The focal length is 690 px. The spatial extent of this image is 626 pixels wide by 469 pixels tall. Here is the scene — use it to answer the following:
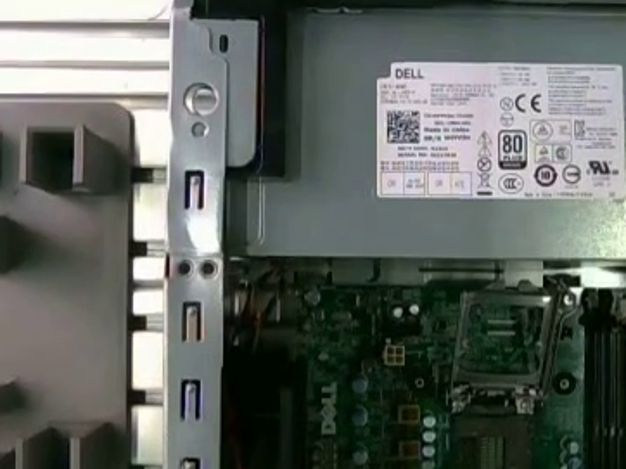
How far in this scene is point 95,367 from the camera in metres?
0.364

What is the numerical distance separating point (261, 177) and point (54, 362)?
8.58 inches

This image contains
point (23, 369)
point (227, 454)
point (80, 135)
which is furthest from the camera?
point (23, 369)

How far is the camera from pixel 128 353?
14.42 inches

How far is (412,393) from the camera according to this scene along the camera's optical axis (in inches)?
13.55

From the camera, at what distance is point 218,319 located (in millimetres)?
197

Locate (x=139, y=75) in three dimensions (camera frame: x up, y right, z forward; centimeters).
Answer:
(8.6, -9.4, 38.1)

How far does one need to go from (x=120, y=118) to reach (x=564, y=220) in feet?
0.825

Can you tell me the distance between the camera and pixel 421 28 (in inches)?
8.45

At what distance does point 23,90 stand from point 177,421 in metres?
0.258

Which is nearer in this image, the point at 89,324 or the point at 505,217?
the point at 505,217

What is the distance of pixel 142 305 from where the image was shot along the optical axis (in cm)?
37.0

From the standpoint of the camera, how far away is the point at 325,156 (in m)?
0.213

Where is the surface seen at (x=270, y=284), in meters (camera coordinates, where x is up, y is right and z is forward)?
(-0.024, -0.020, 0.323)

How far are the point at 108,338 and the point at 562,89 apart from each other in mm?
261

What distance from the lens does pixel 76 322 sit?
366mm

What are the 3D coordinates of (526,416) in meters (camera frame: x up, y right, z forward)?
(-0.093, 0.109, 0.341)

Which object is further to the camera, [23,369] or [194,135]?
[23,369]

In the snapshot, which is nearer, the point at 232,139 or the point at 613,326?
the point at 232,139

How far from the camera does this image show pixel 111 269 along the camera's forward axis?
0.368 m

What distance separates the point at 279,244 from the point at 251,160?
1.07 inches

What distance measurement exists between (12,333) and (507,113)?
0.282 meters

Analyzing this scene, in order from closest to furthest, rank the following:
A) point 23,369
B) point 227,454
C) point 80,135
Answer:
point 227,454, point 80,135, point 23,369
